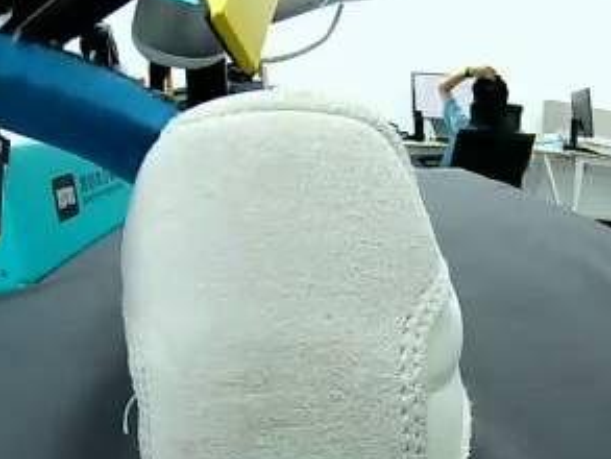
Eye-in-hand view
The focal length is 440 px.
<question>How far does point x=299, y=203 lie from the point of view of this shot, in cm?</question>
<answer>6.9 cm</answer>
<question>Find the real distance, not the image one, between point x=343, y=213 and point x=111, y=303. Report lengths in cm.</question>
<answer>31.4 cm</answer>
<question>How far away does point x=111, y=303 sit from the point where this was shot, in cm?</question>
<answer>33.1 cm</answer>
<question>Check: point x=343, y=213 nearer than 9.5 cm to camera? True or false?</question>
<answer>True</answer>
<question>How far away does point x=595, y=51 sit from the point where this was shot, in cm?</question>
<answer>305.6 cm</answer>
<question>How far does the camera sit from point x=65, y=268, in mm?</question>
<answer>463 mm</answer>
